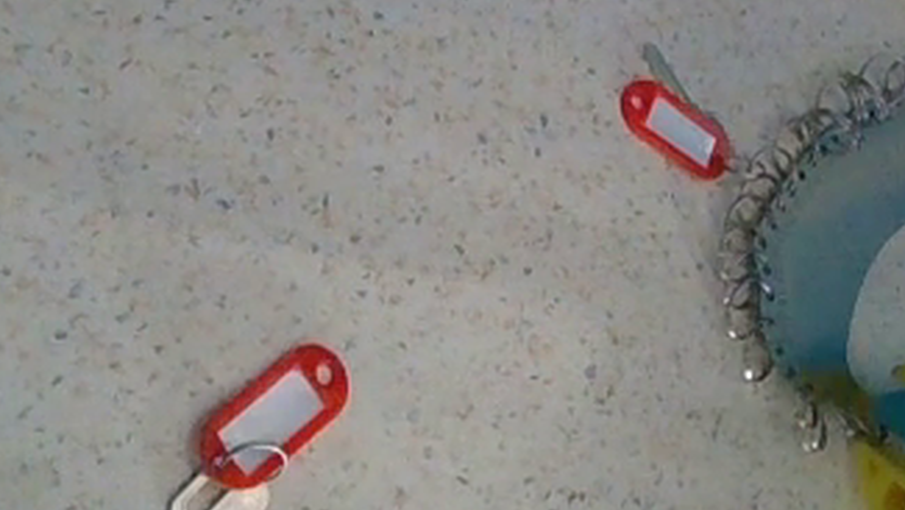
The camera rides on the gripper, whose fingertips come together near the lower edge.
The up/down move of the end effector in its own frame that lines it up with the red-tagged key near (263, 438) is 140 millimeters down.
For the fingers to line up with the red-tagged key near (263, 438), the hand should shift 47 millimeters left.
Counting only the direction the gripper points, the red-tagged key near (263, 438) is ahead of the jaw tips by 148 millimeters.
